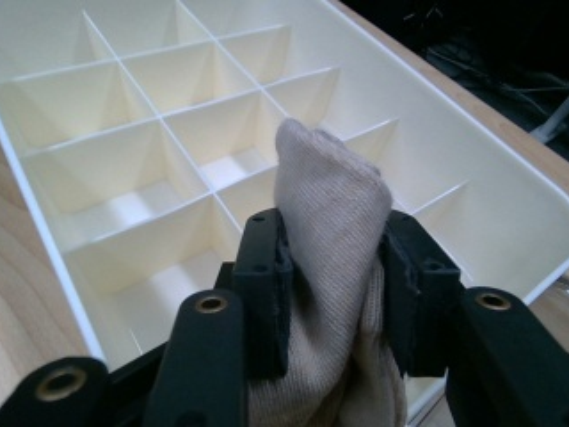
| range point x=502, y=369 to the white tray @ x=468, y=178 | 0.18 metres |
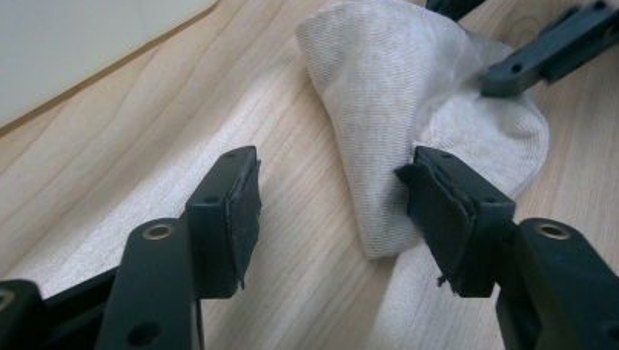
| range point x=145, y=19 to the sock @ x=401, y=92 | 0.09 metres |
